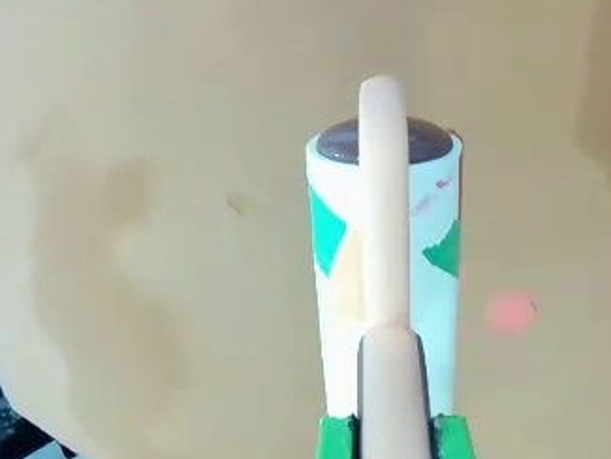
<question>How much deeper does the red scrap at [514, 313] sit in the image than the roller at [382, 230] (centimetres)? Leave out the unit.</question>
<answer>20.7</answer>
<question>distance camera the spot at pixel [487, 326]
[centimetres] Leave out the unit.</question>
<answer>38.7</answer>
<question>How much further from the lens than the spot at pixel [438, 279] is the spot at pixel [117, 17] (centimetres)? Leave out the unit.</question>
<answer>35.6</answer>
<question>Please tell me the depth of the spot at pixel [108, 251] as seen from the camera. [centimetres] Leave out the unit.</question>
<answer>63.5</answer>
